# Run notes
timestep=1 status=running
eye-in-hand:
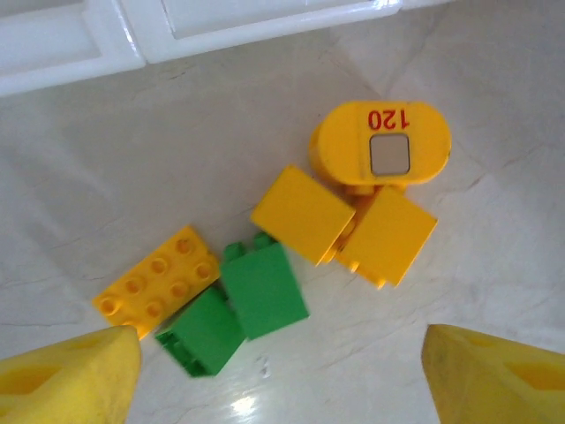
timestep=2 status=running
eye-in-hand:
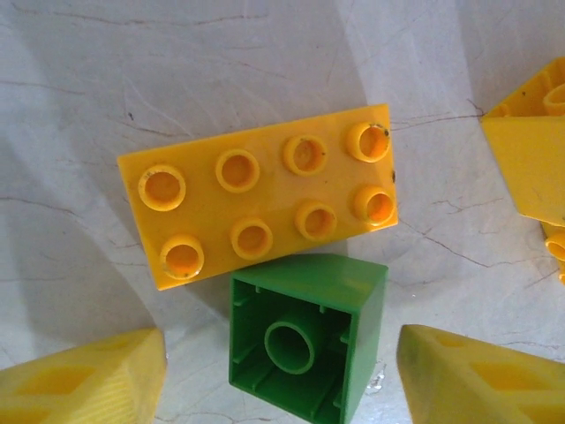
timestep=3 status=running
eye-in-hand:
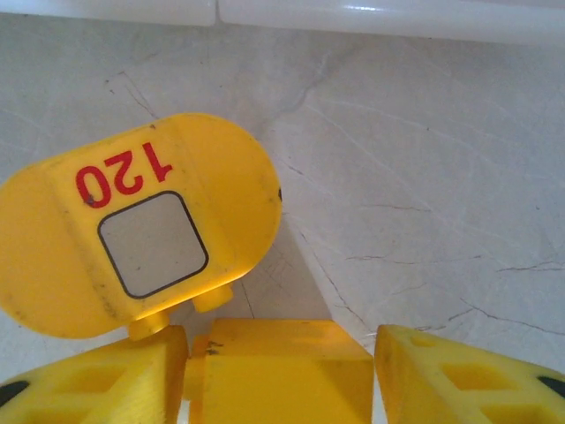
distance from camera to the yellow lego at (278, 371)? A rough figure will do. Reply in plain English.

Approximately 7cm.

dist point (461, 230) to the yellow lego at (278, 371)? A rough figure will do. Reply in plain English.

Approximately 8cm.

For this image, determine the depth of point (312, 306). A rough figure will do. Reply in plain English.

About 11cm.

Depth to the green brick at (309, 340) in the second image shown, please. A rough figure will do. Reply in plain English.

I'd estimate 8cm.

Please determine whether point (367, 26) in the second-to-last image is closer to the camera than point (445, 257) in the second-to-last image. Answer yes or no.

Yes.

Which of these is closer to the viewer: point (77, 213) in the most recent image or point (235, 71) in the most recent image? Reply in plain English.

The closer one is point (77, 213) in the most recent image.

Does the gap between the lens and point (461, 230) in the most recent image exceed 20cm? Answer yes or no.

No.

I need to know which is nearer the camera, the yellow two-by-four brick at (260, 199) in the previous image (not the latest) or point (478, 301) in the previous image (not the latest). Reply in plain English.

It looks like the yellow two-by-four brick at (260, 199) in the previous image (not the latest) is nearer.

